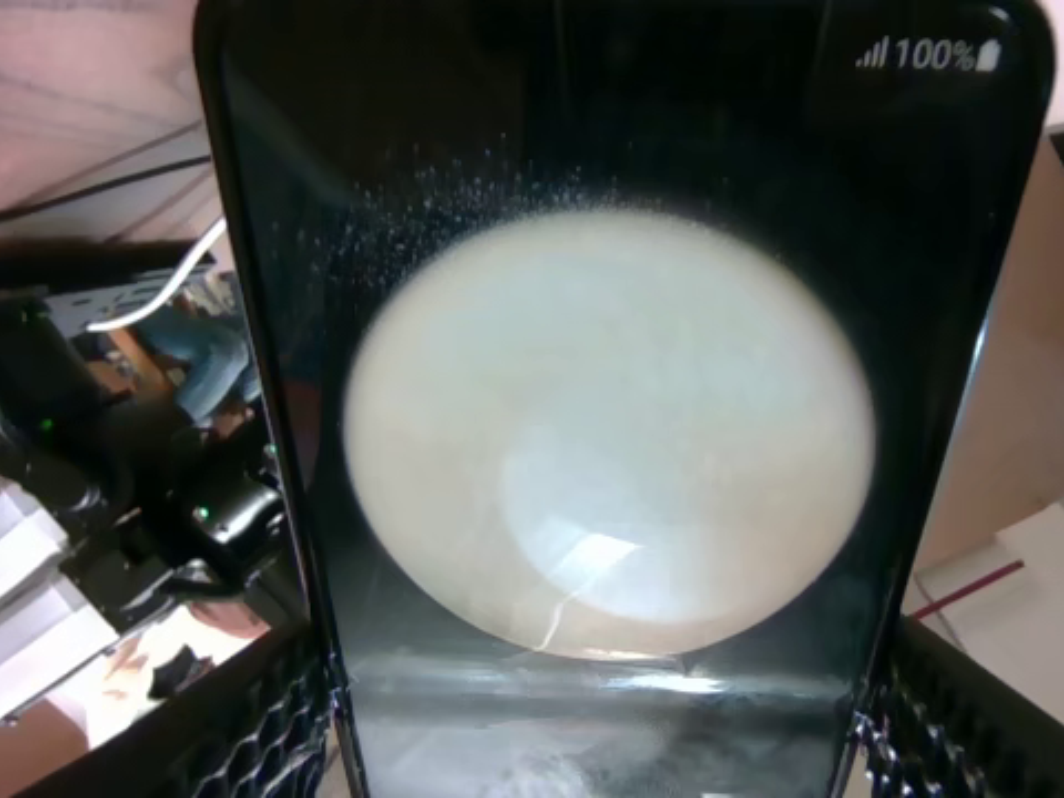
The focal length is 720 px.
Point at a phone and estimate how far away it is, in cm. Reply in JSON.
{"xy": [812, 129], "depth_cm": 6.2}
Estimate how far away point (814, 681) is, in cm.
8.9
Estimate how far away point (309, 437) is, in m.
0.076
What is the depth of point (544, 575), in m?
0.080
